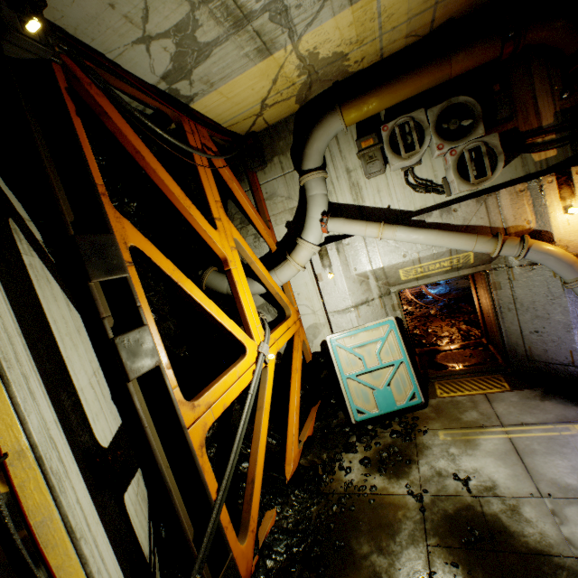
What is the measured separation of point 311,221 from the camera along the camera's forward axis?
640cm

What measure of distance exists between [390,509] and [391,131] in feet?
21.3

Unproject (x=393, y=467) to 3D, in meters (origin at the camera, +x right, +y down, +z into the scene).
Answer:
(1.82, 3.12, 5.05)

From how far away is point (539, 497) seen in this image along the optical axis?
12.6 feet

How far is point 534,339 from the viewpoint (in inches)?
237

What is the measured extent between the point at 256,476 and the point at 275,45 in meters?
6.56

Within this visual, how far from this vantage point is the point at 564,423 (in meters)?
4.86

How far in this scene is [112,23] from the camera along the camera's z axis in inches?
130

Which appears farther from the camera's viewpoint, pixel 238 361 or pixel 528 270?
pixel 528 270

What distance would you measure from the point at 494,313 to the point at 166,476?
701cm

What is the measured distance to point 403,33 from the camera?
5082 millimetres

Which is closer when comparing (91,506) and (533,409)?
(91,506)

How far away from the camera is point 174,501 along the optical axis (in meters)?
3.00

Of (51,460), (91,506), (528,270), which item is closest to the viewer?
(51,460)

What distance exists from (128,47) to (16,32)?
141 cm

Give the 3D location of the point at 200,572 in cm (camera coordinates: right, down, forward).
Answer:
(-92, 296, 303)

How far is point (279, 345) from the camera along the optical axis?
6.15m

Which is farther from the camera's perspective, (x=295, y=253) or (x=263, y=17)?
(x=295, y=253)

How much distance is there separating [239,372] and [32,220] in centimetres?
346

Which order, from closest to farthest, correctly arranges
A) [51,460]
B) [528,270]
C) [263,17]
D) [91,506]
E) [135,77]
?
[51,460] < [91,506] < [263,17] < [135,77] < [528,270]

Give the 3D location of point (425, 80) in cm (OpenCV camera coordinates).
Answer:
(250, -380, 527)

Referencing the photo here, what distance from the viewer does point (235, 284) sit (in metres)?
5.21

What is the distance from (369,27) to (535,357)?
7027mm
